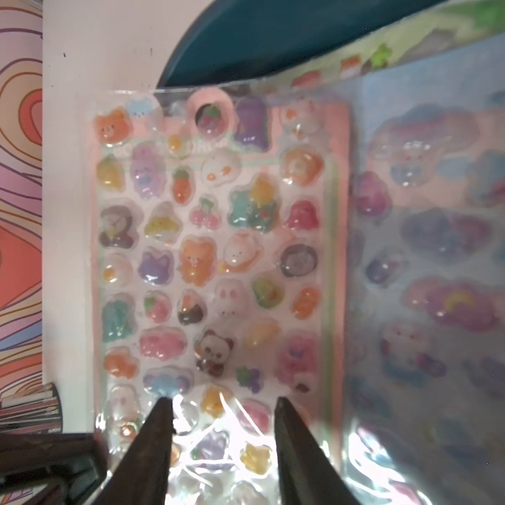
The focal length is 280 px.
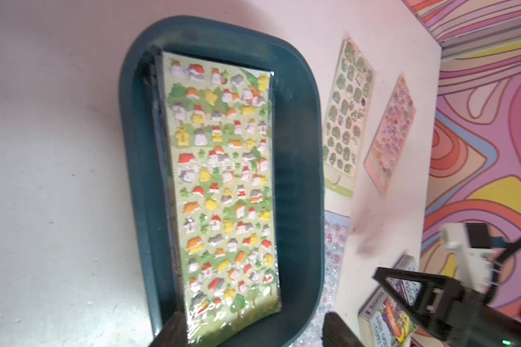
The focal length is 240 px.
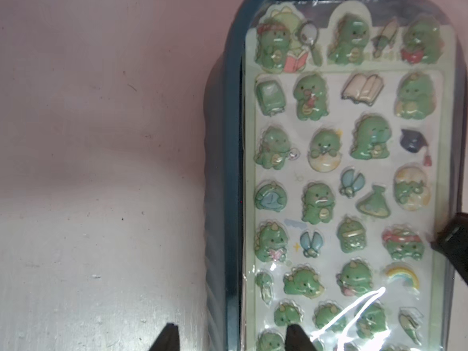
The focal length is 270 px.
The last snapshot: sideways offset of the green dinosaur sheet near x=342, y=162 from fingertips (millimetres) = 56 right
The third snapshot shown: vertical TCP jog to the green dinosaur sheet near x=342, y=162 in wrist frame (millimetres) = 40 up
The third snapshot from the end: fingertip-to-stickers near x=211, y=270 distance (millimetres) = 47
